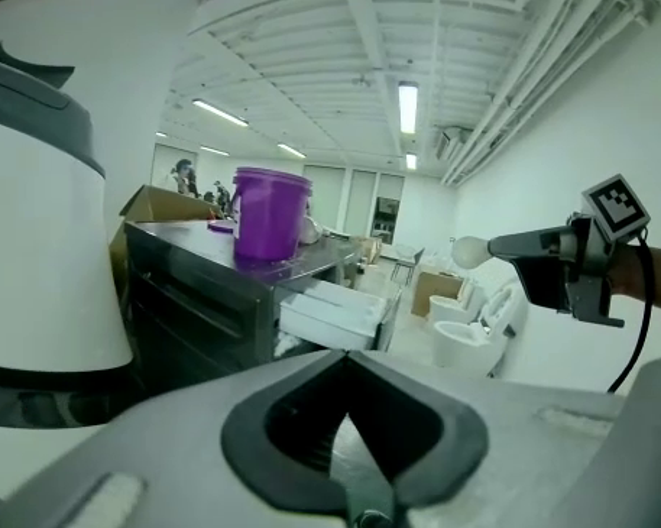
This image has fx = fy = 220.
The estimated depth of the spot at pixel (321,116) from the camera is 3.4 m.
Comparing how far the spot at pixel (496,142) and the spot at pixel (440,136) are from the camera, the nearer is the spot at pixel (496,142).
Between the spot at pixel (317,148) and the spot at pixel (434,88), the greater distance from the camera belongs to the spot at pixel (317,148).
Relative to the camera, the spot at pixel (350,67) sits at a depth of 1.9 m.
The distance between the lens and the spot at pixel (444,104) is 2.2 m.
